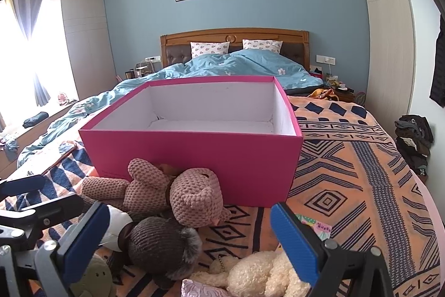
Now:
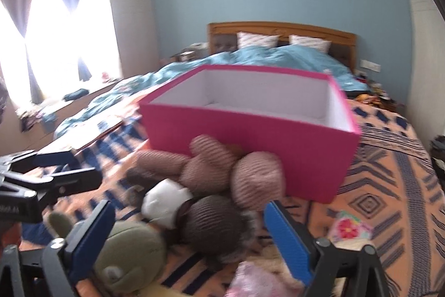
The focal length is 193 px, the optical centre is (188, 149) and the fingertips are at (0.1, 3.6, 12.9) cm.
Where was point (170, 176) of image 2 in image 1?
[115, 200]
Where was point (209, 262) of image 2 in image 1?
[157, 281]
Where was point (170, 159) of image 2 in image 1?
[113, 184]
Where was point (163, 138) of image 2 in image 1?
[107, 163]
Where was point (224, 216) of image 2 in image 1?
[162, 236]
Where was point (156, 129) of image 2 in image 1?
[99, 155]
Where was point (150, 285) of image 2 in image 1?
out of view
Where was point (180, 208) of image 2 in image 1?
[122, 232]
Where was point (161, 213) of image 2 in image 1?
[107, 237]
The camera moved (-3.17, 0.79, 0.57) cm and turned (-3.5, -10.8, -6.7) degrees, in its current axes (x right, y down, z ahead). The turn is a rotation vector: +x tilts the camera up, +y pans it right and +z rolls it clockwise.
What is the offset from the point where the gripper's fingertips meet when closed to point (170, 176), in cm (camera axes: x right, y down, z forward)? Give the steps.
Same point in image 1: (115, 200)
Lens distortion: too large to triangulate
Depth: about 23.1 cm
Right of the camera = (x - centre x) * depth / focal length = (170 - 188) * 23.1 / 193 = -2.2 cm
Down from the camera = (y - centre y) * depth / focal length = (176 - 149) * 23.1 / 193 = 3.2 cm
Offset = (right, down, depth) - fingertips = (-2.2, 3.2, 23.1) - (0.1, 3.6, 12.9) = (-2.3, -0.4, 10.2) cm
Is that point where the fingertips would close? no
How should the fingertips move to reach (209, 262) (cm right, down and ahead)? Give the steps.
Same point in image 1: (157, 281)
Lens distortion: too large to triangulate
Depth: about 15.3 cm
Right of the camera: about 1.9 cm
Down from the camera: about 10.2 cm
Offset = (right, down, depth) - fingertips = (1.9, 10.2, 15.3) - (0.1, 3.6, 12.9) = (1.8, 6.6, 2.4) cm
Is that point where the fingertips would close? no
